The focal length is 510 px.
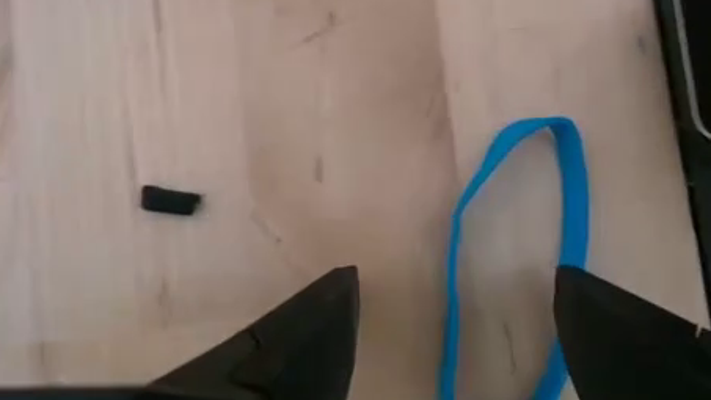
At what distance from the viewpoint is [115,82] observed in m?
0.114

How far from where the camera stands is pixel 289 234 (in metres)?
0.111

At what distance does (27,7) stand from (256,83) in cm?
5.0

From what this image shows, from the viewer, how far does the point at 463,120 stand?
0.379 ft

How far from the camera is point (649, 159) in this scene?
0.116 meters

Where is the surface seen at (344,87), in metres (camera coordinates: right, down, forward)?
(-0.002, -0.025, 0.116)

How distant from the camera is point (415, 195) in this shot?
113 mm

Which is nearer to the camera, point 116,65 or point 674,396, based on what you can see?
point 674,396

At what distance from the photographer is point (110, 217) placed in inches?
4.37

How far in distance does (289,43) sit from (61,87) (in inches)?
1.90

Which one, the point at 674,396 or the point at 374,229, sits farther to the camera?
the point at 374,229

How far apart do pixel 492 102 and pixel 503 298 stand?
0.045 metres

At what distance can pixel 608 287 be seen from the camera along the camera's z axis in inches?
3.38

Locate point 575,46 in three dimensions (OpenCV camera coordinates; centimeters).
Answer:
(5.4, -3.8, 11.9)

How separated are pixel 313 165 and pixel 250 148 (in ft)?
0.046

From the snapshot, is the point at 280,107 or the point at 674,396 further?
the point at 280,107

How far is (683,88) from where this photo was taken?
112 millimetres

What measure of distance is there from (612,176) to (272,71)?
0.083 metres

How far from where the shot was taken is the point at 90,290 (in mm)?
109

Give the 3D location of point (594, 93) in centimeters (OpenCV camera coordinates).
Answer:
(5.8, -2.6, 11.7)

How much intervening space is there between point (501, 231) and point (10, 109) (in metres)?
0.107
